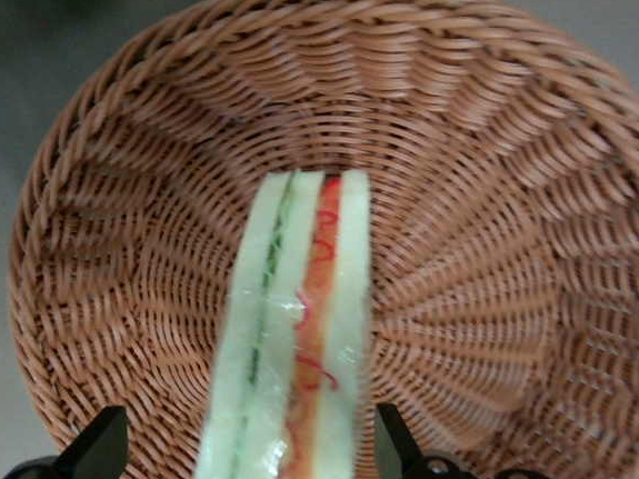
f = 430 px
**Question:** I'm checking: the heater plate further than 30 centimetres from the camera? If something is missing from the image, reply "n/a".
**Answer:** n/a

